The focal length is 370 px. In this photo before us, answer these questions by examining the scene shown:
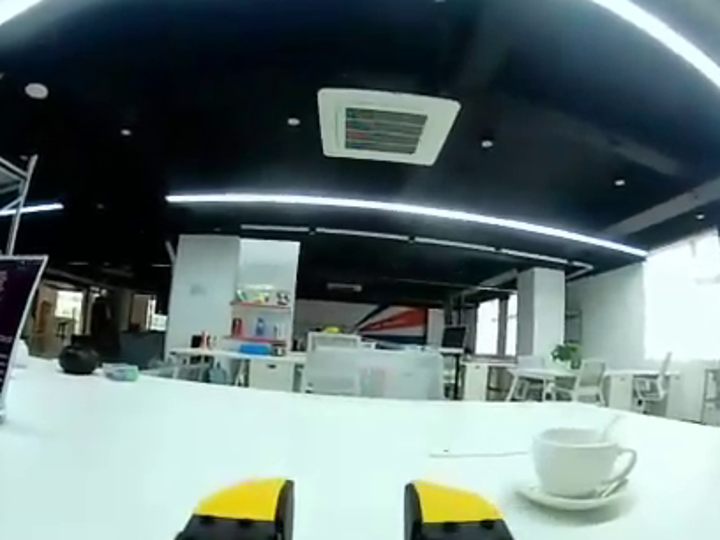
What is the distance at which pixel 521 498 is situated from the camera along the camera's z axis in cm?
32.7

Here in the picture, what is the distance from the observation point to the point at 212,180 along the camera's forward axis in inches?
146.80

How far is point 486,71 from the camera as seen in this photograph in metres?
2.103

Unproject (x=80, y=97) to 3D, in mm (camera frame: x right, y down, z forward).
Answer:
(-2156, -1463, 2102)

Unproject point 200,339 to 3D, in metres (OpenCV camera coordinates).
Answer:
(-2.249, 0.949, 4.847)

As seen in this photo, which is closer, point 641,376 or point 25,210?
point 641,376

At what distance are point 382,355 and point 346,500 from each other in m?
0.943

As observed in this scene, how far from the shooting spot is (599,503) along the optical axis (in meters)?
0.259

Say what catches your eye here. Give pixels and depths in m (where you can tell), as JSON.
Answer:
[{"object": "white coffee cup", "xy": [579, 459], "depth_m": 0.283}, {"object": "white saucer", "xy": [569, 502], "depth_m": 0.270}, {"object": "spoon handle", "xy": [606, 429]}]

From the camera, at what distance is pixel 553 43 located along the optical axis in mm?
1736

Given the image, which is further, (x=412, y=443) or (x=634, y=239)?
(x=634, y=239)

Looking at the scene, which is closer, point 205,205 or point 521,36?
point 521,36

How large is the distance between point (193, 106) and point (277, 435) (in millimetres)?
2755

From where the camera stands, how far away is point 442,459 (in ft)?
1.586

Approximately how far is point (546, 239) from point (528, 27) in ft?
12.409

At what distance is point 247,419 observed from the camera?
25.66 inches

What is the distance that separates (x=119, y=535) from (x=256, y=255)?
14.054ft

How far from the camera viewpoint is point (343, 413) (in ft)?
2.625
